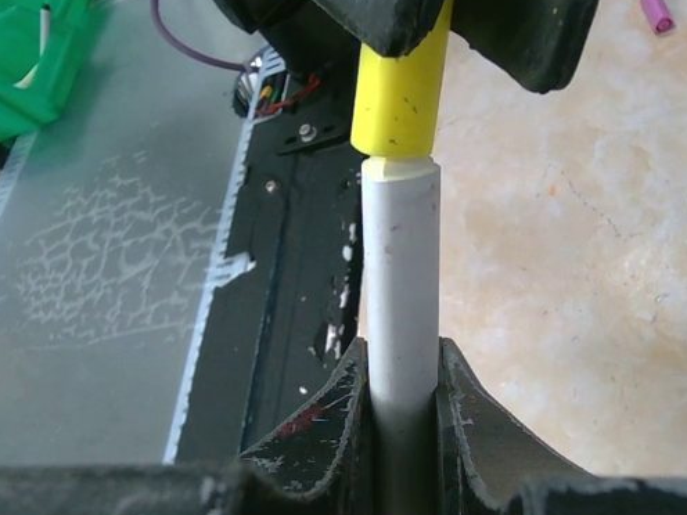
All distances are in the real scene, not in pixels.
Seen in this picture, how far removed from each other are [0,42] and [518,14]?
870mm

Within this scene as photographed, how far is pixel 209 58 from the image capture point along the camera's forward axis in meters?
0.58

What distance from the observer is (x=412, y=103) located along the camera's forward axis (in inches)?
3.34

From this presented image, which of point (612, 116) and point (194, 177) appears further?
point (194, 177)

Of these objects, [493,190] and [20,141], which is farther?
[20,141]

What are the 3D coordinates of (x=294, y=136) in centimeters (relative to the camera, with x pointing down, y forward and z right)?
(-9.4, 48.0, -3.6)

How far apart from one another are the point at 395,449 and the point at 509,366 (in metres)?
0.21

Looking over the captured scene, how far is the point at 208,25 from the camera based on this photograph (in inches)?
26.00

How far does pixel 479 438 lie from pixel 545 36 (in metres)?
0.06

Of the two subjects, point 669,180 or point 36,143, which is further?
point 36,143

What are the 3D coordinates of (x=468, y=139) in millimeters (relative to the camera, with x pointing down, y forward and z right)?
(-79, 393, 84)

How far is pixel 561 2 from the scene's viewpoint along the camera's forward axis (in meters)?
0.06

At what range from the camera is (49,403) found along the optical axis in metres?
0.50

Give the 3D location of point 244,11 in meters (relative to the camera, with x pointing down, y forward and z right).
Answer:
(-0.170, 0.432, -0.067)

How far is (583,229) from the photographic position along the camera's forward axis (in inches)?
12.45

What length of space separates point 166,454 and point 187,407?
0.03 metres

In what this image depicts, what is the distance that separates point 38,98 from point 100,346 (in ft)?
1.20

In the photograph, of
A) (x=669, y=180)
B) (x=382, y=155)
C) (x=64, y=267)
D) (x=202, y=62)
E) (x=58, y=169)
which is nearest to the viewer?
(x=382, y=155)

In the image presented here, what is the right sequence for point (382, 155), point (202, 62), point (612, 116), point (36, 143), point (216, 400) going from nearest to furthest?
point (382, 155) → point (612, 116) → point (216, 400) → point (202, 62) → point (36, 143)

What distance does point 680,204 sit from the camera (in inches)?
11.44

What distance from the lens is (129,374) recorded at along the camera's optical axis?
1.513ft

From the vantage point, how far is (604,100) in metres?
0.35

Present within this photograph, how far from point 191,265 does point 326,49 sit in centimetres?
20.0
